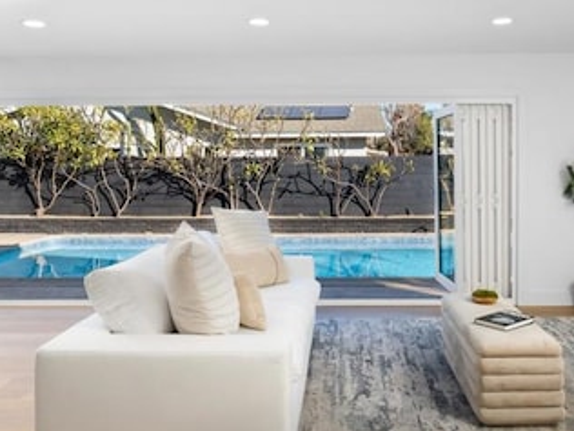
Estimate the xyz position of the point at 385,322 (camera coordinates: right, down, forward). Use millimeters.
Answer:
(828, 872, 4800)

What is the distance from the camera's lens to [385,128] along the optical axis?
11183 mm

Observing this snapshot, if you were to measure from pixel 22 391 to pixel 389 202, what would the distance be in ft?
25.3

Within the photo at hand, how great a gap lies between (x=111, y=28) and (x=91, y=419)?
2886 mm

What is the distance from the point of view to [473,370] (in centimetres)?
296

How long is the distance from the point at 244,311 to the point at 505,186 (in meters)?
3.32

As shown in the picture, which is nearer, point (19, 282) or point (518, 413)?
point (518, 413)

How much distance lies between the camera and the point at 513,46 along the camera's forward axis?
4.73m

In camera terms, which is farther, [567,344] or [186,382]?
[567,344]

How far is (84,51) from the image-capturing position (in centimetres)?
512

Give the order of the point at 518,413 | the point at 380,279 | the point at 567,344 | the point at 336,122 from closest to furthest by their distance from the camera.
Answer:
the point at 518,413 < the point at 567,344 < the point at 380,279 < the point at 336,122

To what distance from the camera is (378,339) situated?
4359 millimetres

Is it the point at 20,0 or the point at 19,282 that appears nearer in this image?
the point at 20,0

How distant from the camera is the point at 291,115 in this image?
1131 centimetres

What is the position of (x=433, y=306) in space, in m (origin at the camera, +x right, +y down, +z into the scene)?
(1.37, 0.83, 5.36)

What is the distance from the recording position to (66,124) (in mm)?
10832

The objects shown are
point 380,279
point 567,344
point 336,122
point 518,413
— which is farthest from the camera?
point 336,122

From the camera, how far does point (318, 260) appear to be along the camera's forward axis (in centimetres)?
928

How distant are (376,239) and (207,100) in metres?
5.46

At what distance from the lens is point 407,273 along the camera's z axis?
8305 millimetres

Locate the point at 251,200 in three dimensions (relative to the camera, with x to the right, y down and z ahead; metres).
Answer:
(-0.61, -0.28, 10.71)

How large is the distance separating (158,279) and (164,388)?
0.59 meters

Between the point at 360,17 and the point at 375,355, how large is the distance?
2308 millimetres
